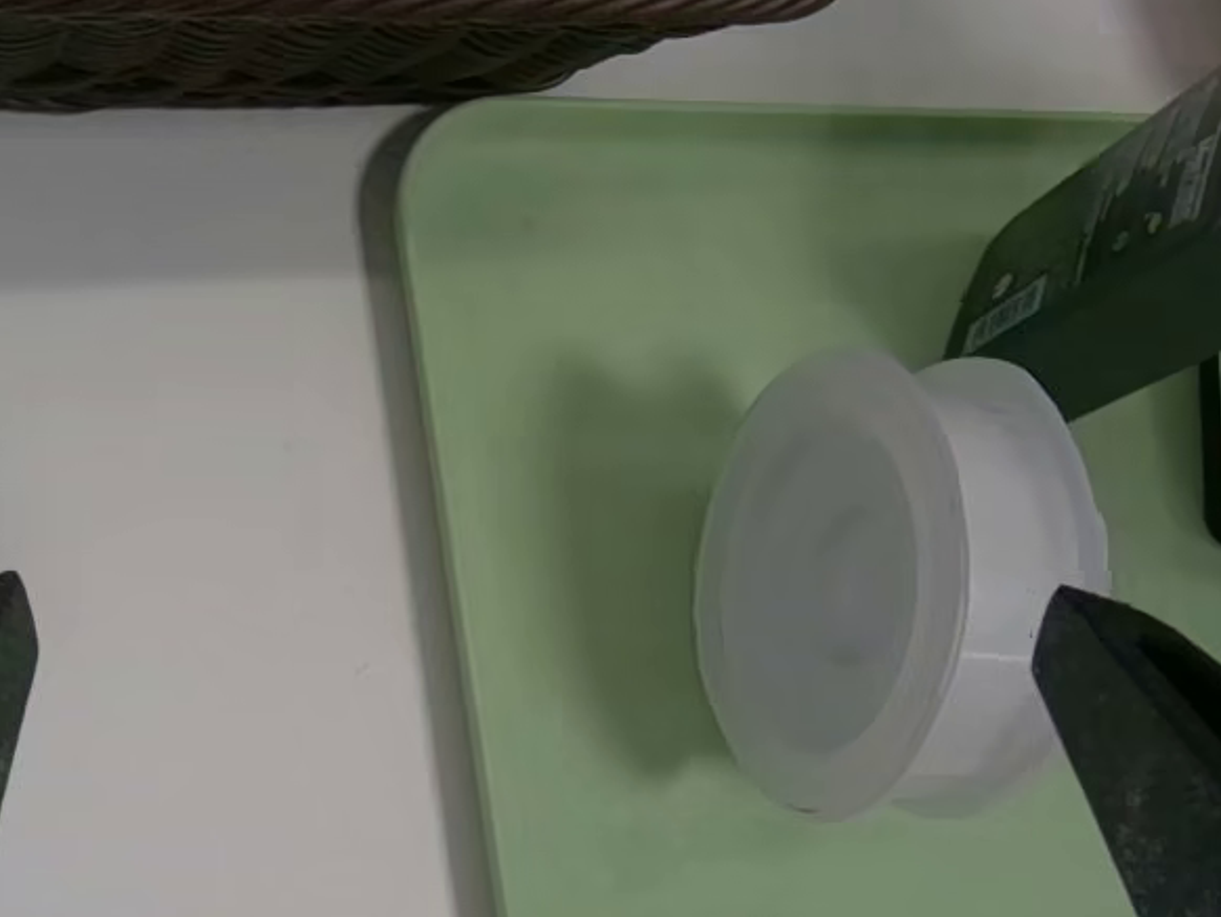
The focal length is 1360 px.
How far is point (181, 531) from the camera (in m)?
0.326
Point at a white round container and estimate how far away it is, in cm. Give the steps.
Pixel: (898, 536)
Edge pixels: (902, 368), (902, 804)
Size in the image = 804 - 368 = 436 px
Physical size: about 9.0 cm
Distance = focal length * physical size / size in the image = 1360 * 9.0 / 436 = 28.1 cm
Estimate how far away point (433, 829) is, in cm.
32.8
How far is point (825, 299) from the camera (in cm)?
38.6
